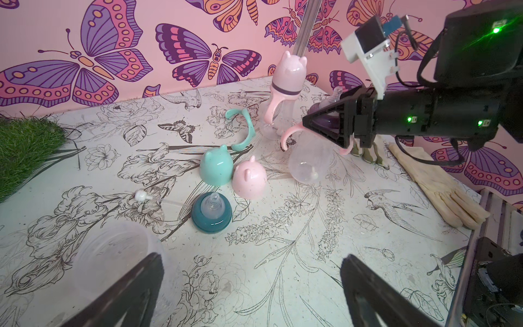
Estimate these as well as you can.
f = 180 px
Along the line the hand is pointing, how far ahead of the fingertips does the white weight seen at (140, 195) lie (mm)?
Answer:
182 mm forward.
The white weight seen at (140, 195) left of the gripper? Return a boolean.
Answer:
true
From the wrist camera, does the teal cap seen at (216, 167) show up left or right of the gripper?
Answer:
That's left.
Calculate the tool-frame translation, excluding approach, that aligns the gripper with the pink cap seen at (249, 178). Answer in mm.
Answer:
To line the gripper up with the pink cap seen at (249, 178) in its own frame, it should move 7 mm left and 89 mm down.
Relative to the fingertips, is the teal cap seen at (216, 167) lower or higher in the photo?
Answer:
The teal cap seen at (216, 167) is higher in the photo.
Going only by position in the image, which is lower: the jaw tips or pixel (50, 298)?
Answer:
Pixel (50, 298) is lower in the image.
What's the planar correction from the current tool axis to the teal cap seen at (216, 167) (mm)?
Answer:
To line the gripper up with the teal cap seen at (216, 167) in its own frame, it should move 66 mm left and 75 mm down.
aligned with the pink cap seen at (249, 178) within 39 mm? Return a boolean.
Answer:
false
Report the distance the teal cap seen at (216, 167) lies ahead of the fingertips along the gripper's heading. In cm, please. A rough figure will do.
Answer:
23 cm from the fingertips.
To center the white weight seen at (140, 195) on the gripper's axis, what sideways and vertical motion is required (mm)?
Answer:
Move the gripper 184 mm left and 96 mm down.
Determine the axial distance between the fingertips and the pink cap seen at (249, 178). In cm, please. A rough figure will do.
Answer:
Roughly 22 cm.
